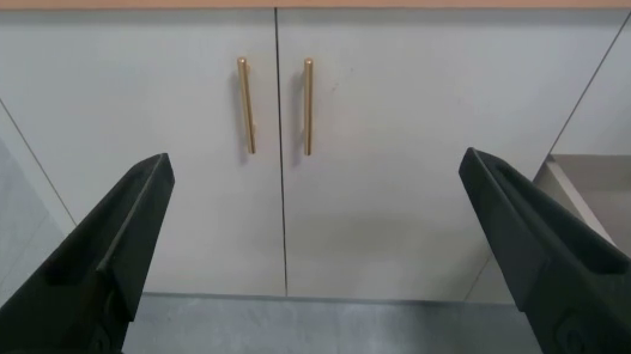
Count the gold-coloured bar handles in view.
Two handles
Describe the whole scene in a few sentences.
Two white cabinet doors sit side by side, shut, under a wood-coloured edge, each with a vertical brass-coloured handle near the gap between them. An open drawer or compartment is partly visible at the right, and a grey surface runs along the bottom. The dark fingers of a gripper reach in from the lower left and right.
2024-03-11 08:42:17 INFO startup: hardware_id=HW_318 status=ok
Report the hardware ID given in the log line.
HW_318
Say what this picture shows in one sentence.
A gripper's two dark fingers are in front of a pair of closed white cabinet doors with gold-coloured handles.
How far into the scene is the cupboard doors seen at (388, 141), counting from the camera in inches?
22.5 inches
